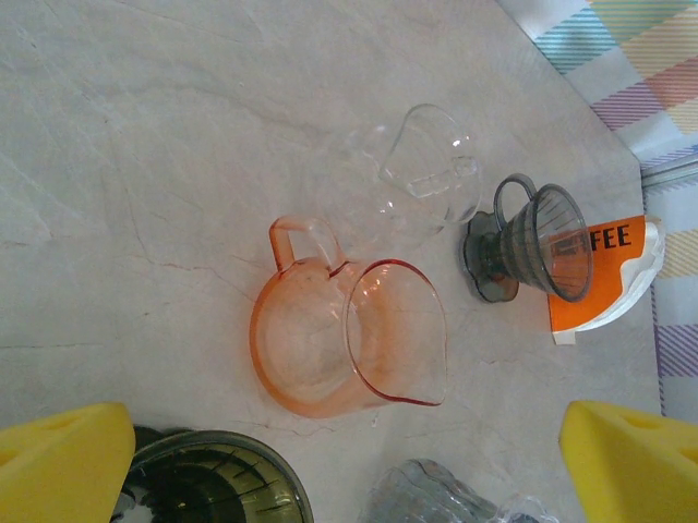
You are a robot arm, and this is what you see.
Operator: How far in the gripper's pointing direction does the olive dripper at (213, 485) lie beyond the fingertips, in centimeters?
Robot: Around 5.3 cm.
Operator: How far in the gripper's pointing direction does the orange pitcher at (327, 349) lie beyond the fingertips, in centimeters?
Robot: Around 17.5 cm.
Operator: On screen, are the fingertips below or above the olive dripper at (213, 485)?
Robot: Above.
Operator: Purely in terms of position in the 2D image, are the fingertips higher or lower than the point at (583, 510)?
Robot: Higher.
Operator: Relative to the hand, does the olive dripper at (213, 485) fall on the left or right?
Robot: Left.
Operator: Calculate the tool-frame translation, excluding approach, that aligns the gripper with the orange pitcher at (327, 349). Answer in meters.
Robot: 0.011 m to the left / 0.113 m down.
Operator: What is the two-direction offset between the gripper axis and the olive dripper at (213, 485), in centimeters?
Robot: 5.6 cm to the left / 9.2 cm down.
